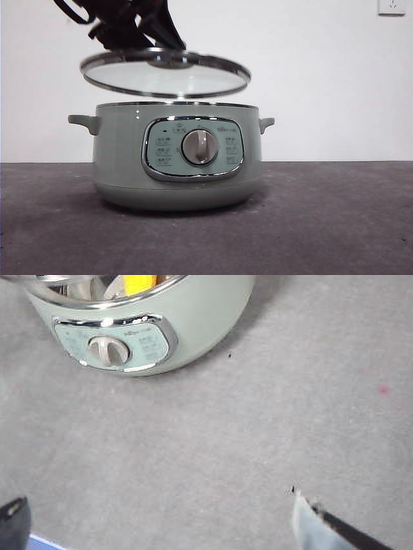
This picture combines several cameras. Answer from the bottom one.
Tell me the sideways offset of the pot @ (182, 309) relative to the end effector. In centimeters, please. Round it.
right by 1 cm
how far forward along the tool axis is the pot @ (182, 309) relative to the finger tips
In centimeters, please. Round it.
about 33 cm
